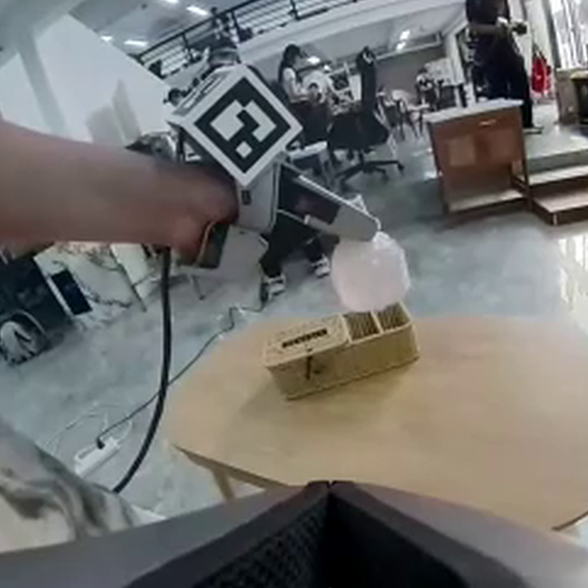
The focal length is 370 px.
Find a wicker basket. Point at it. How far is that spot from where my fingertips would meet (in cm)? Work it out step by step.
Where the fingertips would meet: at (310, 479), depth ≈ 10.7 cm
Wicker basket: at (318, 354), depth ≈ 75.3 cm
Ahead = object depth − fingertip depth = 75.3 − 10.7 = 64.6 cm
Right of the fingertips ≈ -2.4 cm
Down from the fingertips ≈ 4.9 cm
Distance = √(ahead² + right² + down²) = √(64.6² + (-2.4)² + 4.9²) = 64.8 cm
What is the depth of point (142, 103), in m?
4.159
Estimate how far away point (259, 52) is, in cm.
638.9
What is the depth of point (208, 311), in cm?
265.6
